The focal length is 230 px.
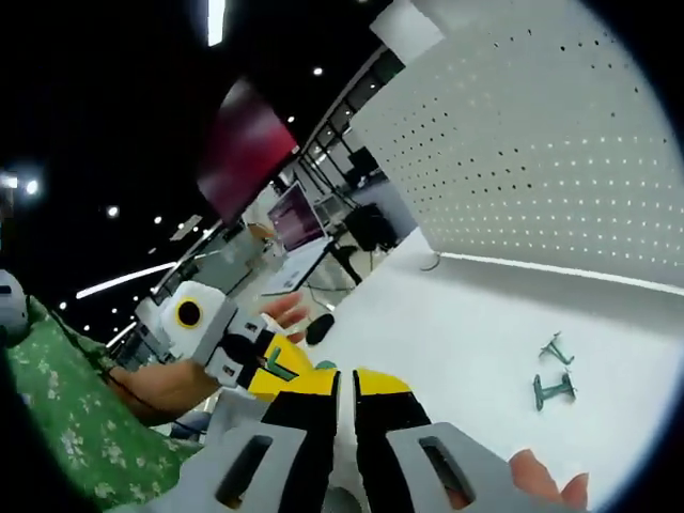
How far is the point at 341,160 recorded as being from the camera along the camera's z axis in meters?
4.912

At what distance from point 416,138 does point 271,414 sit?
392 mm

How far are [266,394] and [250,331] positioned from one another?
0.207ft

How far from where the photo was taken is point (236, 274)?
535.4 centimetres

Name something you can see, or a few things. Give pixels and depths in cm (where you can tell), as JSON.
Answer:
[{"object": "hook", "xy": [325, 366]}, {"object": "white table", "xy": [449, 321], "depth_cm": 34.3}]

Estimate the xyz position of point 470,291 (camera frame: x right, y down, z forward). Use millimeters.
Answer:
(225, 49, 361)

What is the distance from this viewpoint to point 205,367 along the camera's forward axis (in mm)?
175

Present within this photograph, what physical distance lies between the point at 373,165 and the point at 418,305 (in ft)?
8.820

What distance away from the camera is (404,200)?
0.475 meters

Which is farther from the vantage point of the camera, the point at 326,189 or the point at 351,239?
the point at 326,189

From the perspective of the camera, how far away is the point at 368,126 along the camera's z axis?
37.9 centimetres

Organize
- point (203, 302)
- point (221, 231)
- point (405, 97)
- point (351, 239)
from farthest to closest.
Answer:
point (221, 231) > point (351, 239) > point (405, 97) > point (203, 302)

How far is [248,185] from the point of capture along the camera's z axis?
72.8 cm

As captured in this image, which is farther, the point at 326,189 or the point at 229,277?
the point at 326,189

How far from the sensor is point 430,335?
13.68 inches

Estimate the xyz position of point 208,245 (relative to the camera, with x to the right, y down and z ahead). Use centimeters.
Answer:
(-351.2, -48.4, 504.2)

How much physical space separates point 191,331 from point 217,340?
0.095 ft

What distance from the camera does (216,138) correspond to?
647 mm
